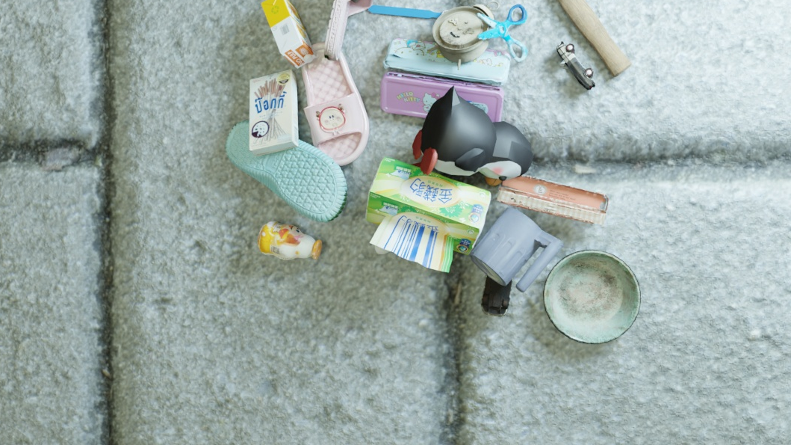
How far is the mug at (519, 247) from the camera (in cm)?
112.0
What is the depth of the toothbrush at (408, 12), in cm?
119.3
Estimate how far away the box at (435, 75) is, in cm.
117.0
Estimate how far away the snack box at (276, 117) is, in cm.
120.1
